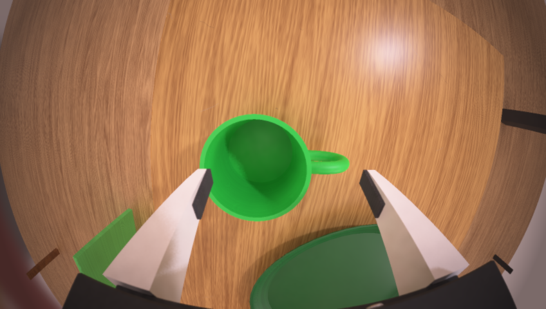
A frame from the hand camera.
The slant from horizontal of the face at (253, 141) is 0 degrees.
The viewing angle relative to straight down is 14 degrees.
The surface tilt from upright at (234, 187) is 5 degrees.
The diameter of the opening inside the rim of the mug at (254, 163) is 2.8 in.
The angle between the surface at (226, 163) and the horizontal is 85 degrees.
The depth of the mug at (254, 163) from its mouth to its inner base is 2.4 in.
